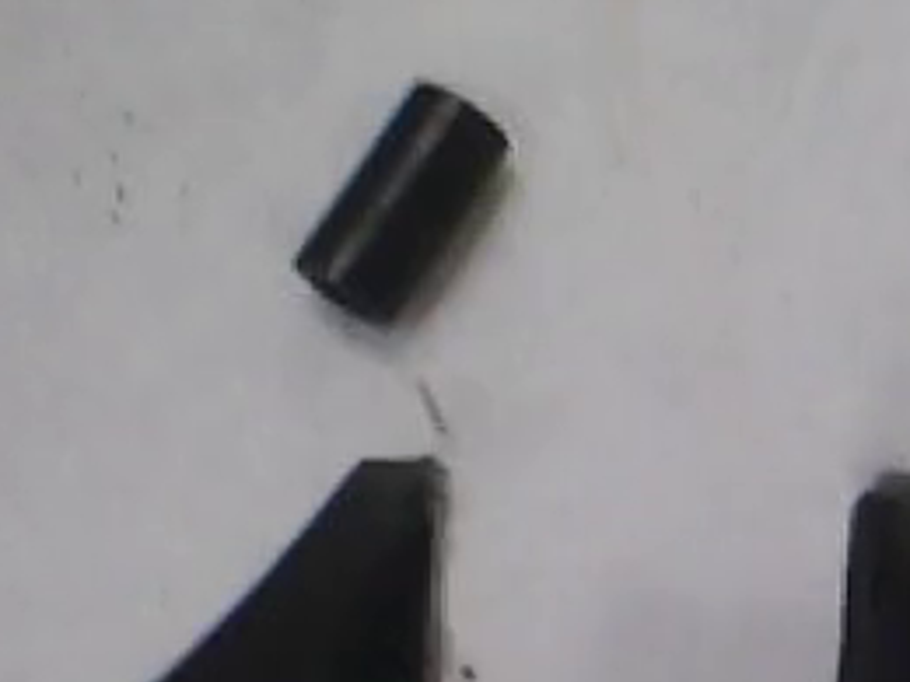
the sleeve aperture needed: 1.9 centimetres
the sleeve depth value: 26.0 centimetres
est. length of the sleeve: 3.7 centimetres
